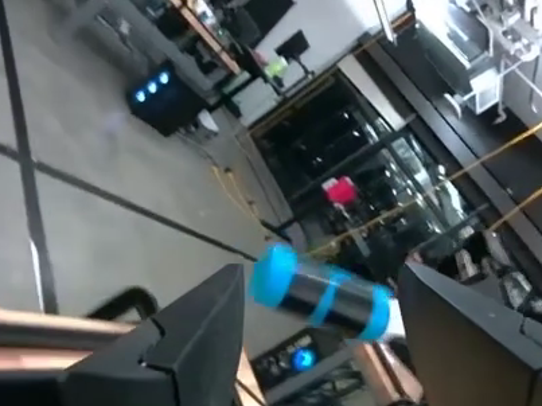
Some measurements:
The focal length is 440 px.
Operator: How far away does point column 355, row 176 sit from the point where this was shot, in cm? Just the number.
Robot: 519.0
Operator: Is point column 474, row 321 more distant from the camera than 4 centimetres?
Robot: Yes.
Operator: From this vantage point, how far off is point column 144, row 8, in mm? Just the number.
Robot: 3519
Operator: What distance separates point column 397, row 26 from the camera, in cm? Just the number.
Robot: 527.1
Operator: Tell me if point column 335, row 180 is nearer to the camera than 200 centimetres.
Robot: No.
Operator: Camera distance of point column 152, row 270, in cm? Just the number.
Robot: 248.3
